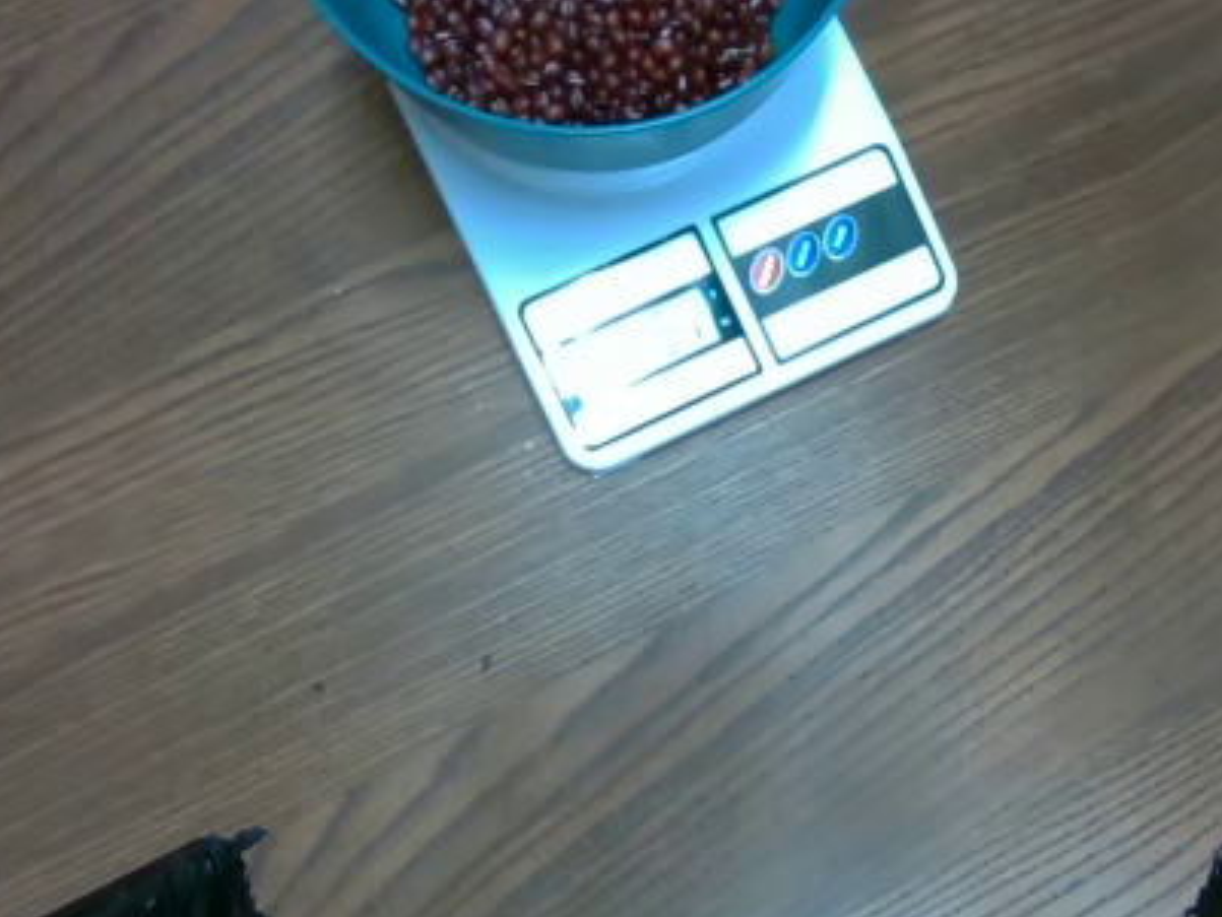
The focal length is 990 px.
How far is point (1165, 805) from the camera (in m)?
0.36
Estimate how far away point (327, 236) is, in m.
0.35
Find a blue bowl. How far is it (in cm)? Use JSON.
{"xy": [684, 129], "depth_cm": 27.9}
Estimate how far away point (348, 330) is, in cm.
35.0
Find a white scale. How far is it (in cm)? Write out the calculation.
Pixel: (696, 275)
Edge pixels: (488, 289), (877, 107)
Size in the image = sqrt((877 - 488)^2 + (289 - 107)^2) = 429 px
Physical size: about 15.0 cm
Depth = focal length * physical size / size in the image = 990 * 15.0 / 429 = 34.6 cm
